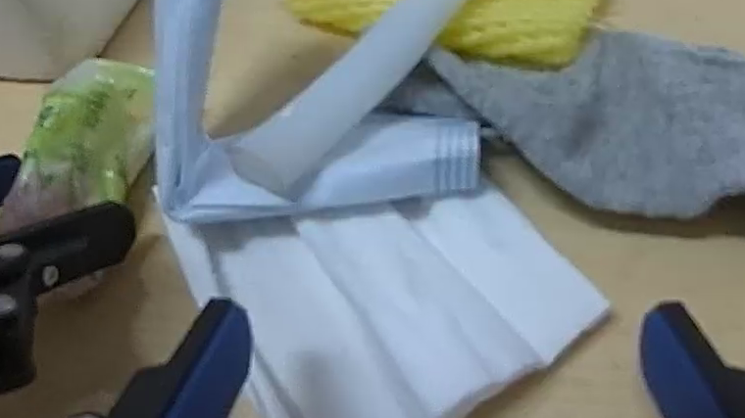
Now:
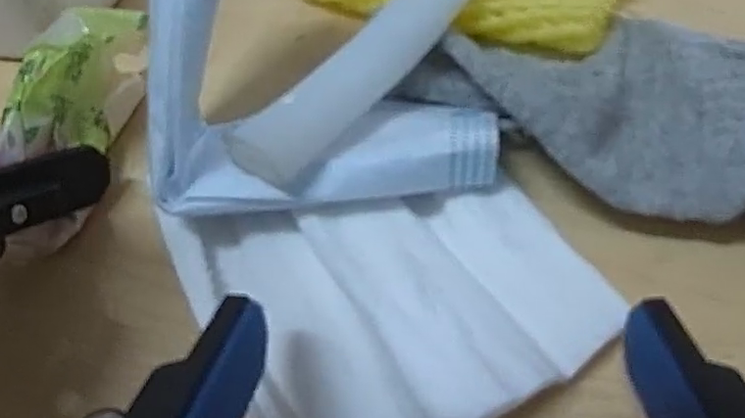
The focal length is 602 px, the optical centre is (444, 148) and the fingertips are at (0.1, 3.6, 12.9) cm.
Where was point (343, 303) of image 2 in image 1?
[341, 302]
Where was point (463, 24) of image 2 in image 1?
[446, 40]
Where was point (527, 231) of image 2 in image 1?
[509, 230]
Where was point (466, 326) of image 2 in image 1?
[454, 319]
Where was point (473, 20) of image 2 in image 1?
[456, 36]
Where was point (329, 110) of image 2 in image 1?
[324, 122]
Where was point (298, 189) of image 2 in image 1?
[296, 196]
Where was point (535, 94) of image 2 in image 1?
[514, 103]
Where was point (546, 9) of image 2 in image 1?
[525, 23]
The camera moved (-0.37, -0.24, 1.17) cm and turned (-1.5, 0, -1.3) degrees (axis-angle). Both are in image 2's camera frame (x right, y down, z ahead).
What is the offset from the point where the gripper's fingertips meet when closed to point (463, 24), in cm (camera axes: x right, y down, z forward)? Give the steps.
Same point in image 1: (446, 40)
Lens distortion: small
Corrected for the turn = (446, 40) rotated by (1.5, 0, 1.3) degrees = (449, 24)
Parallax in x = 449 - 463 = -14 px
Pixels from centre = 449 - 444 = 5 px
Depth = (focal length × move right - pixels from centre × move ahead) / parallax = (602 × (-0.37) - 5 × 1.17) / (-14) = (-222.74 - 5.85) / (-14) = -228.59 / (-14) = 16.3 cm
Right of the camera = (x - centre x) × depth / focal length = (463 - 444) × 16.3 / 602 = 0.5 cm
Down from the camera = (y - centre y) × depth / focal length = (24 - 148) × 16.3 / 602 = -3.4 cm
From the fingertips = (right, down, depth) - fingertips = (0.5, -3.4, 16.3) - (0.1, 3.6, 12.9) = (0.4, -7.0, 3.4) cm
Would closing now pinch that exact spot? no
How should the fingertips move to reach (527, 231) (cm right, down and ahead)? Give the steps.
Same point in image 1: (509, 230)
Lens distortion: small
Corrected for the turn = (509, 230) rotated by (1.5, 0, 1.3) degrees = (507, 215)
Parallax in x = 507 - 527 = -20 px
Pixels from centre = 507 - 444 = 63 px
Depth = (focal length × move right - pixels from centre × move ahead) / parallax = (602 × (-0.37) - 63 × 1.17) / (-20) = (-222.74 - 73.71) / (-20) = -296.45 / (-20) = 14.8 cm
Right of the camera = (x - centre x) × depth / focal length = (527 - 444) × 14.8 / 602 = 2.0 cm
Down from the camera = (y - centre y) × depth / focal length = (231 - 148) × 14.8 / 602 = 2.0 cm
From the fingertips = (right, down, depth) - fingertips = (2.0, 2.0, 14.8) - (0.1, 3.6, 12.9) = (1.9, -1.6, 1.9) cm
Would closing now pinch that exact spot? no
